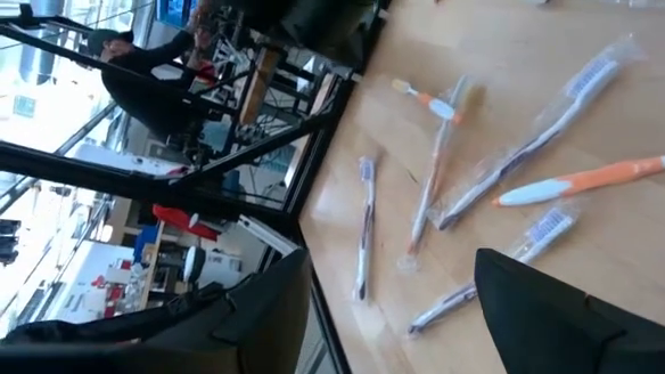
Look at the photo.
Measured against the claw, the orange-and-white toothbrush at x=623, y=171 lies right.
The approach-axis offset between the TCP and the orange-and-white toothbrush at x=623, y=171 is 12 cm.
